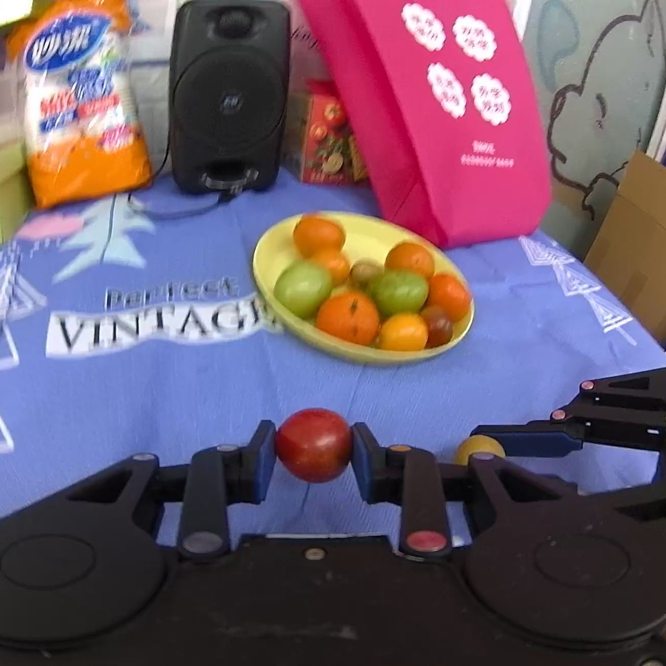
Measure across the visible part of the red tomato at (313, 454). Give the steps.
True size: about 2.9 cm
Opposite edges: (313, 408), (313, 483)
Apparent size = 483 - 408 = 75 px
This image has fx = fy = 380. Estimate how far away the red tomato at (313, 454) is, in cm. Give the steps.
Depth = focal length * true size / apparent size = 380 * 2.9 / 75 = 14.7 cm
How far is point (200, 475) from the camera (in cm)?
8.6
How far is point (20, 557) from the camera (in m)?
0.043
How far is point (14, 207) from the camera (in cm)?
29.4
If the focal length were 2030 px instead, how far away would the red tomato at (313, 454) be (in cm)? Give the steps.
Depth = focal length * true size / apparent size = 2030 * 2.9 / 75 = 78.5 cm
